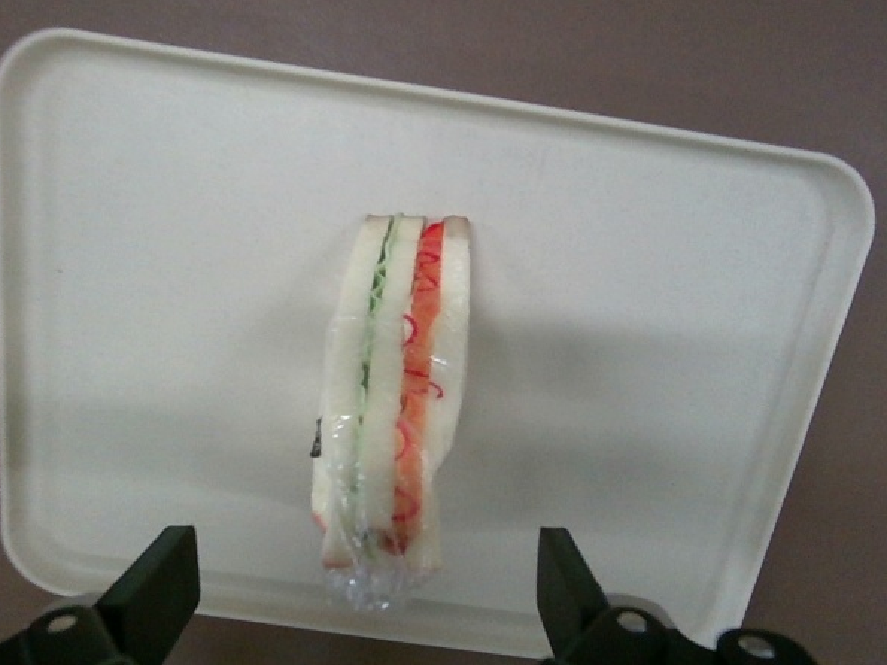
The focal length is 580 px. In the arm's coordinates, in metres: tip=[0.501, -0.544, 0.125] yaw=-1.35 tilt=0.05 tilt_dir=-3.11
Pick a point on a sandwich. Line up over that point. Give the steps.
Sandwich: at (389, 433)
Going straight down, the gripper lands at: (379, 491)
Offset right in the picture ≈ 0.003 m
Offset up in the picture ≈ 0.019 m
Picture right, in the arm's axes = (cos(yaw), sin(yaw)) = (cos(-1.35), sin(-1.35)) = (0.219, -0.976)
Picture up, in the arm's axes = (-sin(yaw), cos(yaw)) = (0.976, 0.219)
Move = offset right · picture right + offset up · picture up = 0.003 · (0.219, -0.976) + 0.019 · (0.976, 0.219) = (0.019, 0.001) m
New position = tip + move = (0.501, -0.544) + (0.019, 0.001) = (0.520, -0.543) m
Distance to move = √(0.019² + 0.001²) = 0.019 m
Lined up before the move (within 0.02 m)? 0.019 < 0.02, so yes
